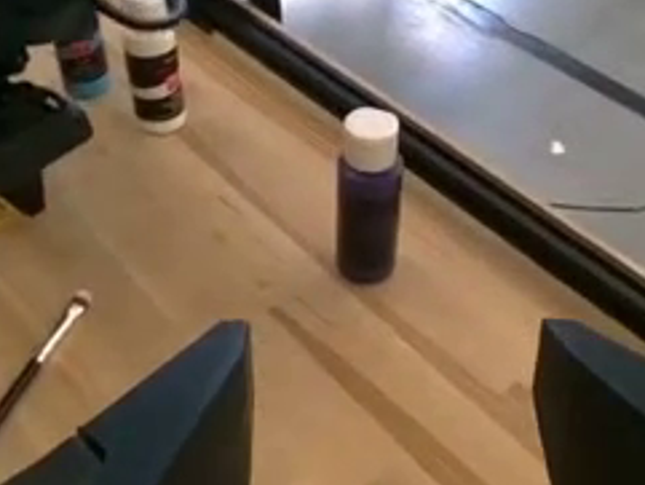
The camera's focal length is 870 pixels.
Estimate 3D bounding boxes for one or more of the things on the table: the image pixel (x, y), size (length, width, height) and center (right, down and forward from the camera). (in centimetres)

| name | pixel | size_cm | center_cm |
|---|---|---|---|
| purple paint bottle | [370, 170] | [3.1, 2.4, 9.9] | [2.5, -1.9, 45.5] |

